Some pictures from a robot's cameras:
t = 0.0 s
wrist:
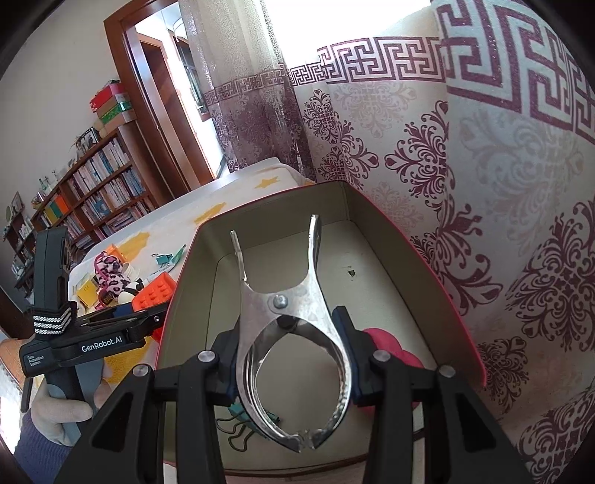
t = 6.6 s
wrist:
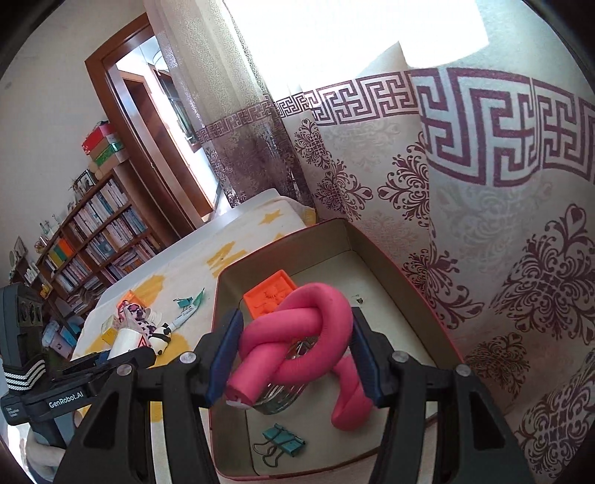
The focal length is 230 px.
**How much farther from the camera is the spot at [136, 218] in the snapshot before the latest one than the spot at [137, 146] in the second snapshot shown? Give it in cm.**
24.4

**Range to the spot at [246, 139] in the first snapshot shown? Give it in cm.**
57.1

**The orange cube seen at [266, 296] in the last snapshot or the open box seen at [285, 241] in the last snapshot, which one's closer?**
orange cube

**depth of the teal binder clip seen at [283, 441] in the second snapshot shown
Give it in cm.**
13.8

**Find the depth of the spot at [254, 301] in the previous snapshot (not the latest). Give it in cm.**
9.5

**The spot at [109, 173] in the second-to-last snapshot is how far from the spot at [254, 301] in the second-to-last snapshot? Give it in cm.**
175.8

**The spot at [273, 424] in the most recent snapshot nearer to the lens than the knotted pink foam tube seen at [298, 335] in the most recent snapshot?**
no

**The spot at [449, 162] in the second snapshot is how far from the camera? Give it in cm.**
7.7

